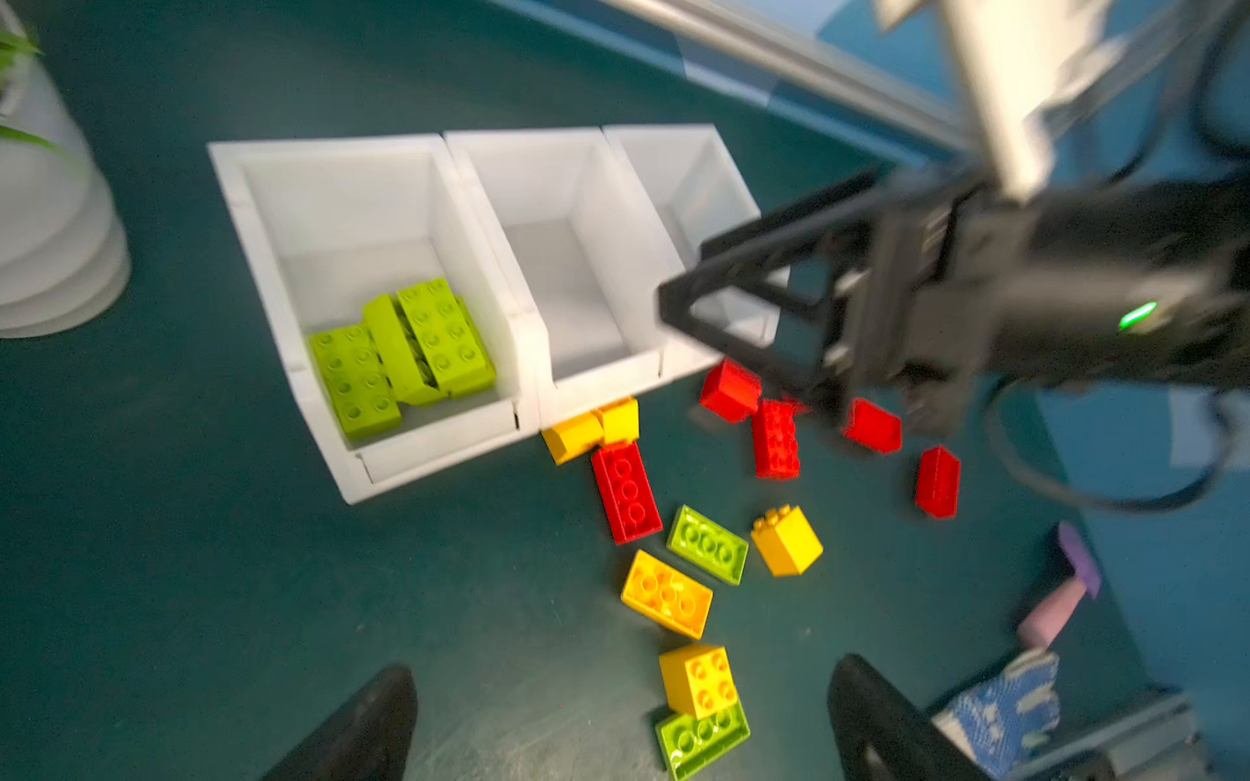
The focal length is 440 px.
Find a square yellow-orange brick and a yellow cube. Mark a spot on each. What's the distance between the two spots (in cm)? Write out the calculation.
Square yellow-orange brick: pixel (618, 416), depth: about 32.5 cm
Yellow cube: pixel (783, 535), depth: about 34.5 cm
Gap across the image: about 15.6 cm
Depth gap = 34.5 - 32.5 = 2.0 cm
Distance = sqrt(gap across the image^2 + depth gap^2) = sqrt(15.6^2 + 2.0^2) = 15.7 cm
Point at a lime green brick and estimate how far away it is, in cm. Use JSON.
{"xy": [713, 548], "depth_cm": 33.9}
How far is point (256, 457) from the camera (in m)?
0.26
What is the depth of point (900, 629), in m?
0.40
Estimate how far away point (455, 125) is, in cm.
38.1
